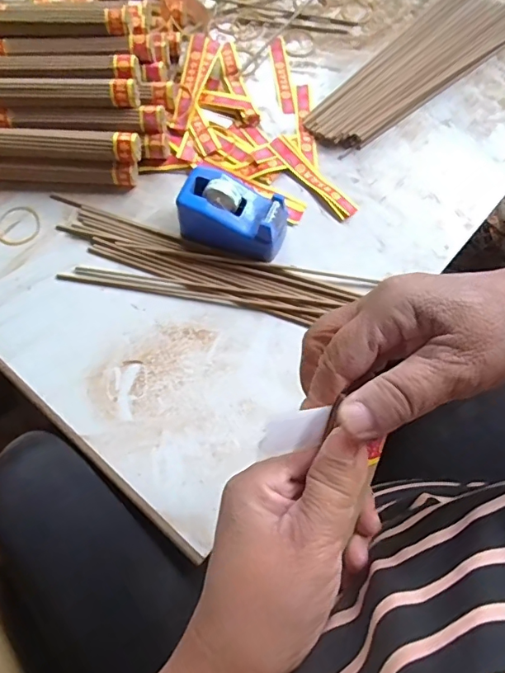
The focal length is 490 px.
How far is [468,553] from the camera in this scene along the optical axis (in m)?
0.206

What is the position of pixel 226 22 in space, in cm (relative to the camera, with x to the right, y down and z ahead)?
(-3.2, -38.6, 59.7)

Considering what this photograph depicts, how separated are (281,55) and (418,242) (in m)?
0.289

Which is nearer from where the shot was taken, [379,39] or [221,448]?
[221,448]

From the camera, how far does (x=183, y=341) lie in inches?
17.61

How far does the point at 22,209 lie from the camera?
49.7 centimetres

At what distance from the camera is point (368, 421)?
195 mm

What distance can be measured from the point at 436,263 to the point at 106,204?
0.337 metres

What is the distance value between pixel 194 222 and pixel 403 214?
0.214m

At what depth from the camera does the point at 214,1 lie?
60.5 cm

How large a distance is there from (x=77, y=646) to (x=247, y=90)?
57.0 centimetres

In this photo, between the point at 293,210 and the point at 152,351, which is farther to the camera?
the point at 293,210

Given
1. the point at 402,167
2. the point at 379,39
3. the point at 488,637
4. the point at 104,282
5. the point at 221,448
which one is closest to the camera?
the point at 488,637

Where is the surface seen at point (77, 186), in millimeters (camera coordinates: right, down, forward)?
(-182, -156, 505)

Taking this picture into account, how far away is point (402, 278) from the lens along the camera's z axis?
0.212 meters

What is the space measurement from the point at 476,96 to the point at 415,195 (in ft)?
0.532

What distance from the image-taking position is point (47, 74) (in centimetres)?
48.8

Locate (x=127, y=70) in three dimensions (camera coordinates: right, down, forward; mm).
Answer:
(-125, -265, 484)

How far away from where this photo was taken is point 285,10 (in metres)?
0.604

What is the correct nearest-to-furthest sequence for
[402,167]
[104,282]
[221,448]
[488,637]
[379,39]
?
[488,637] < [221,448] < [104,282] < [402,167] < [379,39]

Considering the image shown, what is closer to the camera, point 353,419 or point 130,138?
point 353,419

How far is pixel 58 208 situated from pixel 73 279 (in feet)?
0.283

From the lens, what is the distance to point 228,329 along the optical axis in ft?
1.473
